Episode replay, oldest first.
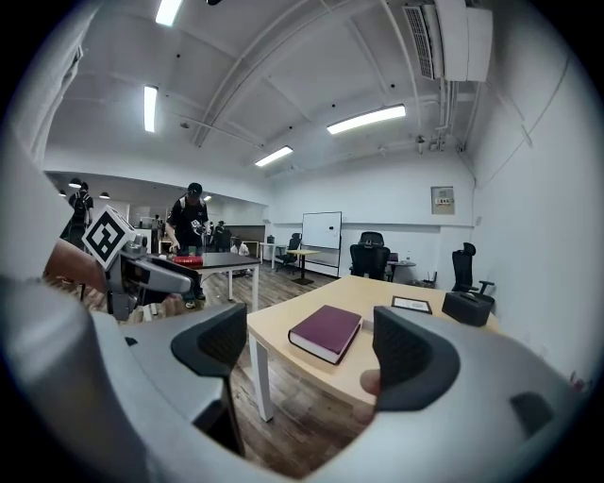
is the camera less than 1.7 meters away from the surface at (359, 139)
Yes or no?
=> no
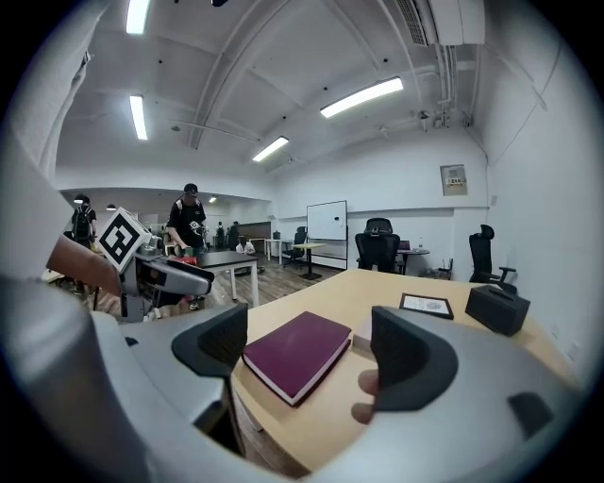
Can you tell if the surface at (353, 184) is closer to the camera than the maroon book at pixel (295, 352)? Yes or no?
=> no
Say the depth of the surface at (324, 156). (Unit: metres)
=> 3.50 meters
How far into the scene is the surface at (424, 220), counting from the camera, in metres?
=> 2.15 meters
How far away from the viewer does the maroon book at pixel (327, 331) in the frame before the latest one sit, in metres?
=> 0.37 meters
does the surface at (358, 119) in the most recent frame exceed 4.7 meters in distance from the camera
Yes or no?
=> no
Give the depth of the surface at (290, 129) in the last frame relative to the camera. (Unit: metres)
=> 2.62 meters
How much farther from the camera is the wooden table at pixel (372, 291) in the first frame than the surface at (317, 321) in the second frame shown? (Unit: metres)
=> 0.48 meters
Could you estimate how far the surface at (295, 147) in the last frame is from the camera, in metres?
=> 3.30 meters
